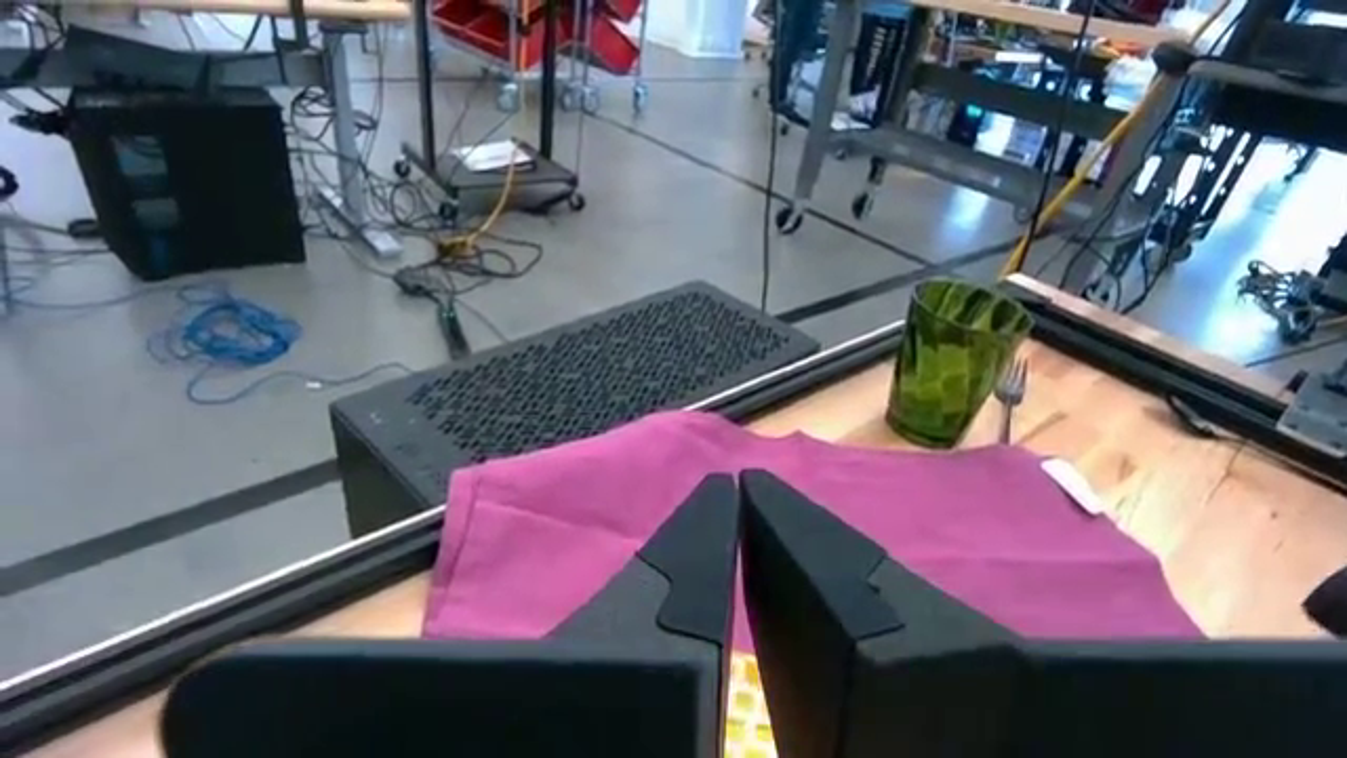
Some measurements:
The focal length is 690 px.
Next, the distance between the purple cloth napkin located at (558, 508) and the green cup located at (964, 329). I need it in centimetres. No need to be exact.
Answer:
~32 cm
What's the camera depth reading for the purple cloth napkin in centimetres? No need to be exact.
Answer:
~42 cm
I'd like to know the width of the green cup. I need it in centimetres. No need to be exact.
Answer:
~8 cm
